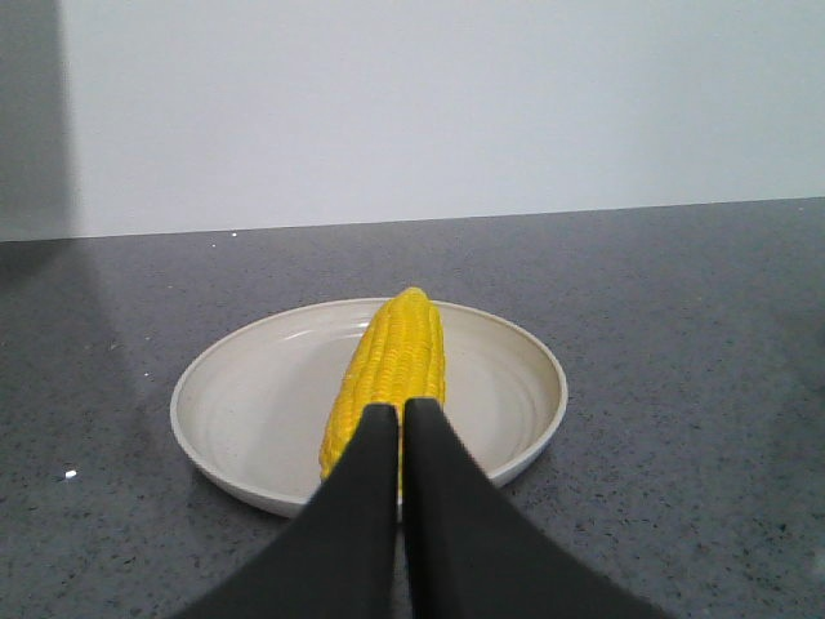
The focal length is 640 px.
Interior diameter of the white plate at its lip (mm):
185 mm
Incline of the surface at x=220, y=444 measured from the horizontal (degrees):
5°
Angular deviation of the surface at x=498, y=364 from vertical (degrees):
71°
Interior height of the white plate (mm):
19 mm
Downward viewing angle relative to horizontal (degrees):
24°
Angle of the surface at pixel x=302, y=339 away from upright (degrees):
64°
